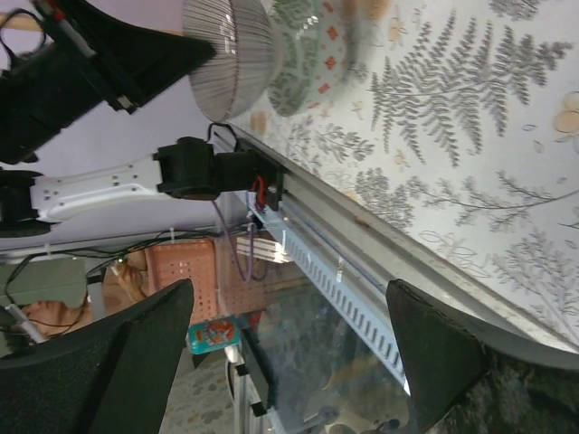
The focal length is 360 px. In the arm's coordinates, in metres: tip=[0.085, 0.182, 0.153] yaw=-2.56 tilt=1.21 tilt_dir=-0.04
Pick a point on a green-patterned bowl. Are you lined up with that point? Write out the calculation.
Green-patterned bowl: at (320, 71)
Spot straight below the gripper: (518, 221)
Gap right in the picture ≈ -0.156 m
Gap up in the picture ≈ 0.096 m
Picture right, in the arm's axes = (cos(yaw), sin(yaw)) = (cos(-2.56), sin(-2.56)) = (-0.836, -0.549)
Picture up, in the arm's axes = (-sin(yaw), cos(yaw)) = (0.549, -0.836)
Move = gap right × picture right + gap up × picture up = -0.156 × (-0.836, -0.549) + 0.096 × (0.549, -0.836) = (0.183, 0.005) m
Target = tip + move = (0.085, 0.182) + (0.183, 0.005) = (0.268, 0.187) m
Distance to move = √(0.183² + 0.005²) = 0.183 m
Lined up (within 0.02 m)? 0.183 ≥ 0.02, so no
